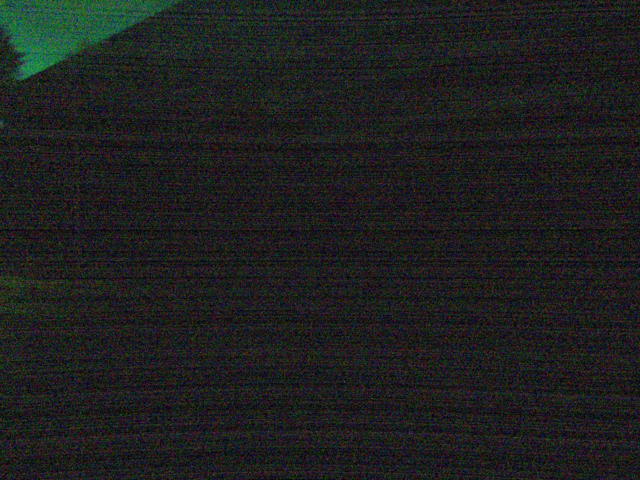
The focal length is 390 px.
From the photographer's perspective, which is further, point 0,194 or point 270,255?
point 0,194

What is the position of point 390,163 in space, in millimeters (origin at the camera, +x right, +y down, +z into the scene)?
(3576, -3736, 20341)

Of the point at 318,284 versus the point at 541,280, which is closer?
the point at 541,280

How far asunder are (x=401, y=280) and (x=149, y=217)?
71.9 feet

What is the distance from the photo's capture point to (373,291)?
30.3 ft

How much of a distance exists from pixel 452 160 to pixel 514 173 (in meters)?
2.66

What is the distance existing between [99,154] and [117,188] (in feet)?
16.1

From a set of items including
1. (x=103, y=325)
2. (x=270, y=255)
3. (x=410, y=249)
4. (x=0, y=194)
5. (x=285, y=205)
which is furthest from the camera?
(x=0, y=194)

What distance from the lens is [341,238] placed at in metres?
12.4

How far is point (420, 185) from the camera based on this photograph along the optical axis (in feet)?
50.1

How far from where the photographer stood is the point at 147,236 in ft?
56.7

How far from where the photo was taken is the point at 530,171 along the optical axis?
14.3 meters

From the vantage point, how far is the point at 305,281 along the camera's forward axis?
10535 millimetres

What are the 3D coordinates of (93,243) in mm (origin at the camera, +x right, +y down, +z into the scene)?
(-10881, 171, 18270)

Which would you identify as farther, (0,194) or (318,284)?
(0,194)

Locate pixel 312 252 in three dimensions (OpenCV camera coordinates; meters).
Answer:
(-0.26, 0.36, 12.14)

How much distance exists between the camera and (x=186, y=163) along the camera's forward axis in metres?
28.8

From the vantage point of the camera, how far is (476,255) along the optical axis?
372 inches

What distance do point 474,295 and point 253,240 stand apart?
7696 mm

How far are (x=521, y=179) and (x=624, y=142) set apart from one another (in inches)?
119

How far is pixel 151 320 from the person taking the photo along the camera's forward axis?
8167 mm

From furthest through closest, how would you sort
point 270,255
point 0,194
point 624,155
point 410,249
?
1. point 0,194
2. point 624,155
3. point 270,255
4. point 410,249

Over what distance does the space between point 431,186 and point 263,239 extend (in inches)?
274
